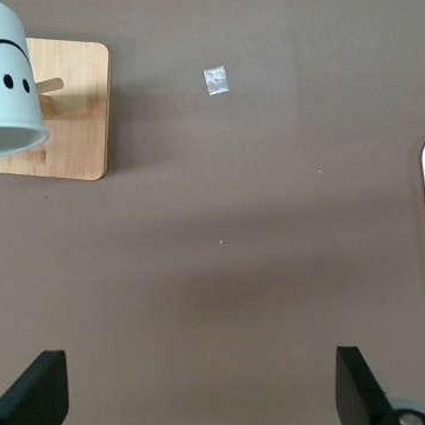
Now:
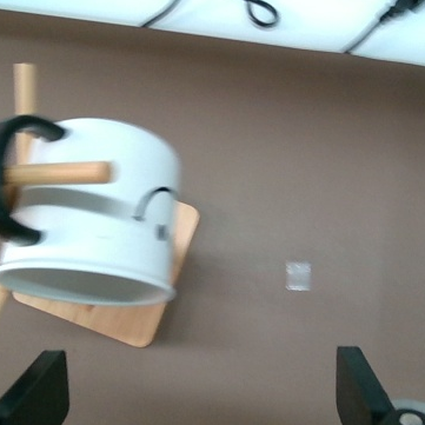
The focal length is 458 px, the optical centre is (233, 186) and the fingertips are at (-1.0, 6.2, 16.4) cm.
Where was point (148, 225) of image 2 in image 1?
out of view
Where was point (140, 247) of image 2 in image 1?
out of view
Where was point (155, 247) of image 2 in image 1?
[10, 94]
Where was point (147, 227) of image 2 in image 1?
out of view
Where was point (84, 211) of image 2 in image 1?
out of view
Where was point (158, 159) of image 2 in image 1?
out of view
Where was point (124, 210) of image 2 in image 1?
out of view
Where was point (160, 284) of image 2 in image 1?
[30, 126]
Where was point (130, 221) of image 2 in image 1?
out of view
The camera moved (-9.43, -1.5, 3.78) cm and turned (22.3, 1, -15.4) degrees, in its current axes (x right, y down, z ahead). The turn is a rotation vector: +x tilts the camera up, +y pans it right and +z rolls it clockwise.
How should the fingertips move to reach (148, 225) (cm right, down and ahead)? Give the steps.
Match in image 1: out of view, so can't triangulate
Depth by eye ≈ 23.8 cm
Right of the camera = (x - centre x) · depth / focal length = (148 - 233) · 23.8 / 458 = -4.4 cm
Down from the camera = (y - centre y) · depth / focal length = (225 - 186) · 23.8 / 458 = 2.0 cm
From the fingertips = (right, down, depth) - fingertips = (-4.4, 2.0, 23.8) - (-1.0, 6.2, 16.4) = (-3.4, -4.2, 7.4) cm
If I closed now, would that point be between the fingertips? no
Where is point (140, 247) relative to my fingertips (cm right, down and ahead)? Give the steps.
Match in image 1: out of view, so can't triangulate
Depth by eye ≈ 23.0 cm
Right of the camera = (x - centre x) · depth / focal length = (140 - 233) · 23.0 / 458 = -4.7 cm
Down from the camera = (y - centre y) · depth / focal length = (247 - 186) · 23.0 / 458 = 3.1 cm
From the fingertips = (right, down, depth) - fingertips = (-4.7, 3.1, 23.0) - (-1.0, 6.2, 16.4) = (-3.7, -3.1, 6.6) cm
If I closed now, would that point be between the fingertips? no
